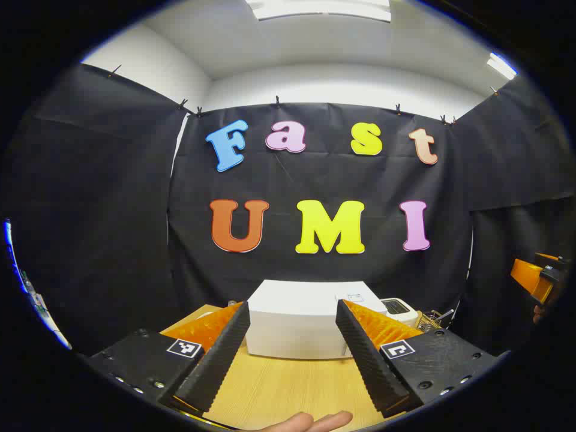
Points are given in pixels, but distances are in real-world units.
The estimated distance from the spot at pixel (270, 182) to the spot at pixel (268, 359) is 847 mm.
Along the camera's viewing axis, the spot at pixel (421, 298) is 718 mm out.
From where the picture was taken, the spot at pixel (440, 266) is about 714 mm away.
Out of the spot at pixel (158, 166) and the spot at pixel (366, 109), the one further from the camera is the spot at pixel (366, 109).
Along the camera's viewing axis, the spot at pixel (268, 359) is 434 mm out.
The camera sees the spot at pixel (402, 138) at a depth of 868 mm.
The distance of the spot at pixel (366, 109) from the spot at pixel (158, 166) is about 1229 mm.
